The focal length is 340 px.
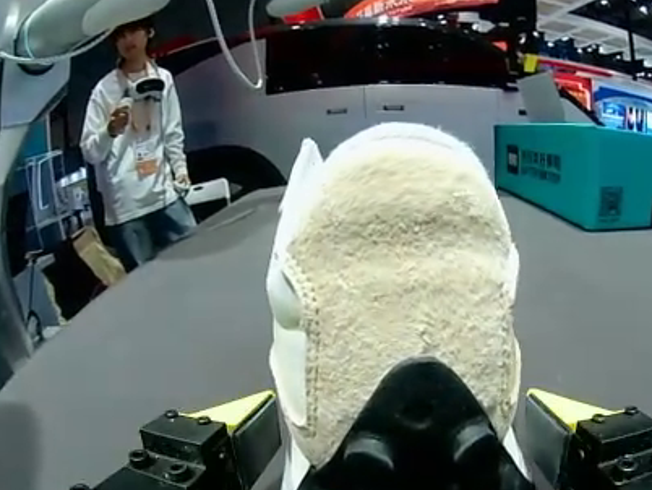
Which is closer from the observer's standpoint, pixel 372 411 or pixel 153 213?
pixel 372 411

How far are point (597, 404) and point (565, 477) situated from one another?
9.1 cm

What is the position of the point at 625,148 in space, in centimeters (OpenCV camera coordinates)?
(36.5, -13.7, 30.0)

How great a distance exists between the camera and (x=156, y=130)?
1.32 metres

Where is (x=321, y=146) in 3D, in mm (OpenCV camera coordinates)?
(-50, -734, 2524)

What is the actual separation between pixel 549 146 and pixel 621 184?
0.443 feet

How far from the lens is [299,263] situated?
68 mm

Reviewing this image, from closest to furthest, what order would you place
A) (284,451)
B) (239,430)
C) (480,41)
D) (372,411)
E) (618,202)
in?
1. (372,411)
2. (239,430)
3. (284,451)
4. (618,202)
5. (480,41)

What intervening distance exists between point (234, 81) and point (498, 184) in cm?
240.7

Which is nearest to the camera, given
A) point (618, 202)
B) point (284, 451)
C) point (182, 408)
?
point (284, 451)

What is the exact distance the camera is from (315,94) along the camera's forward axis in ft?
7.97

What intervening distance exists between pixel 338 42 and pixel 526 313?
8.882ft

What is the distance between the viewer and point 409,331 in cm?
5.9

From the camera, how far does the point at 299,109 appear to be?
97.11 inches

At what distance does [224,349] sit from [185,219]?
53.99 inches

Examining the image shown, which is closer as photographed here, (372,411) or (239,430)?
(372,411)

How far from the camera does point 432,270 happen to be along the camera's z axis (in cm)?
5.9

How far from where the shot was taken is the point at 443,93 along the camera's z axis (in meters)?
2.34

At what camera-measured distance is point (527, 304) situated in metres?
0.22

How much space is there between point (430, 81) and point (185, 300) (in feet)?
8.55

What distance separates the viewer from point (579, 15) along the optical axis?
141.87 inches

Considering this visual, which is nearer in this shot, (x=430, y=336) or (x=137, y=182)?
(x=430, y=336)

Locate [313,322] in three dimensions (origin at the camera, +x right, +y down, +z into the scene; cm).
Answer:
(-0.3, 1.5, 6.6)
